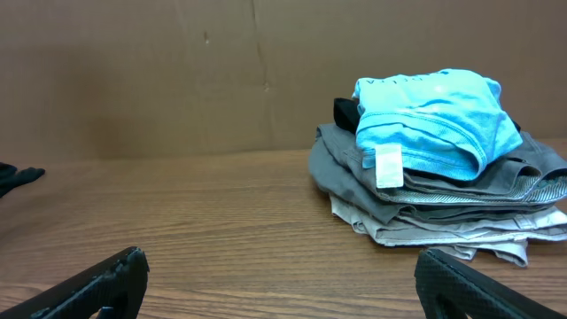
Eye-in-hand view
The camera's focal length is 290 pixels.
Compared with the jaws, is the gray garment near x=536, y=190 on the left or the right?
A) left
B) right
B)
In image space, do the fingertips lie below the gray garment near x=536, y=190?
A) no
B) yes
B)
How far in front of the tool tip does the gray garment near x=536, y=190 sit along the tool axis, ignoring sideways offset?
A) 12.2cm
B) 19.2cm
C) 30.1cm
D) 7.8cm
B)
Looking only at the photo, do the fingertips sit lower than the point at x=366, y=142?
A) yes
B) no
A)
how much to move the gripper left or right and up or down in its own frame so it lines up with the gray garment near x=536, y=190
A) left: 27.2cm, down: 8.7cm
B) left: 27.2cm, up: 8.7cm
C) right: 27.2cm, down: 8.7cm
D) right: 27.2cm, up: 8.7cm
C)
